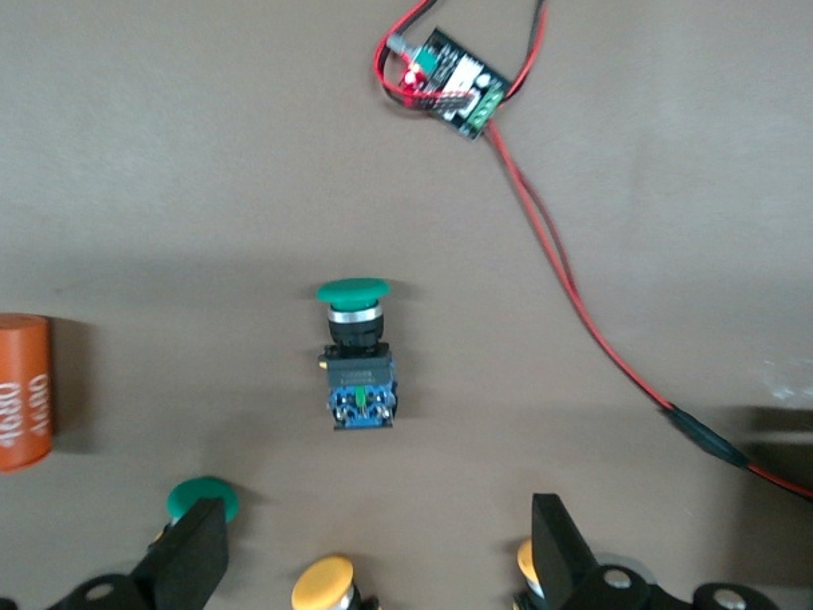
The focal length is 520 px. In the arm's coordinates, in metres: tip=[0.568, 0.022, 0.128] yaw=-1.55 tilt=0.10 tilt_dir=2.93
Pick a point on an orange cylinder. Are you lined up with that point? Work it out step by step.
Orange cylinder: pixel (16, 339)
Where the gripper would land: (402, 373)
Offset right in the picture ≈ -0.201 m
Offset up in the picture ≈ 0.030 m
Picture right, in the arm's axes = (cos(yaw), sin(yaw)) = (cos(-1.55), sin(-1.55)) = (0.021, -1.000)
Picture up, in the arm's axes = (-sin(yaw), cos(yaw)) = (1.000, 0.021)
Move = offset right * picture right + offset up * picture up = -0.201 * (0.021, -1.000) + 0.030 * (1.000, 0.021) = (0.026, 0.202) m
New position = tip + move = (0.568, 0.022) + (0.026, 0.202) = (0.594, 0.224) m
Distance to move = sqrt(0.026^2 + 0.202^2) = 0.204 m
Lined up (within 0.02 m)? 0.204 >= 0.02, so no
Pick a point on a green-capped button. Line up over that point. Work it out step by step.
Green-capped button: pixel (349, 294)
Where the gripper would land: (402, 373)
Offset right in the picture ≈ -0.024 m
Offset up in the picture ≈ 0.052 m
Picture right, in the arm's axes = (cos(yaw), sin(yaw)) = (cos(-1.55), sin(-1.55)) = (0.021, -1.000)
Picture up, in the arm's axes = (-sin(yaw), cos(yaw)) = (1.000, 0.021)
Move = offset right * picture right + offset up * picture up = -0.024 * (0.021, -1.000) + 0.052 * (1.000, 0.021) = (0.051, 0.025) m
New position = tip + move = (0.568, 0.022) + (0.051, 0.025) = (0.619, 0.047) m
Distance to move = sqrt(0.051^2 + 0.025^2) = 0.057 m
Lined up already (within 0.02 m)? 0.057 >= 0.02, so no
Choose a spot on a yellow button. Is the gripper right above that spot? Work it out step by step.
Yellow button: pixel (322, 585)
Where the gripper would land: (402, 373)
Offset right in the picture ≈ -0.048 m
Offset up in the picture ≈ -0.121 m
Picture right, in the arm's axes = (cos(yaw), sin(yaw)) = (cos(-1.55), sin(-1.55)) = (0.021, -1.000)
Picture up, in the arm's axes = (-sin(yaw), cos(yaw)) = (1.000, 0.021)
Move = offset right * picture right + offset up * picture up = -0.048 * (0.021, -1.000) + (-0.121) * (1.000, 0.021) = (-0.122, 0.045) m
New position = tip + move = (0.568, 0.022) + (-0.122, 0.045) = (0.446, 0.067) m
Distance to move = sqrt((-0.122)^2 + 0.045^2) = 0.130 m
Lined up (within 0.02 m)? 0.130 >= 0.02, so no
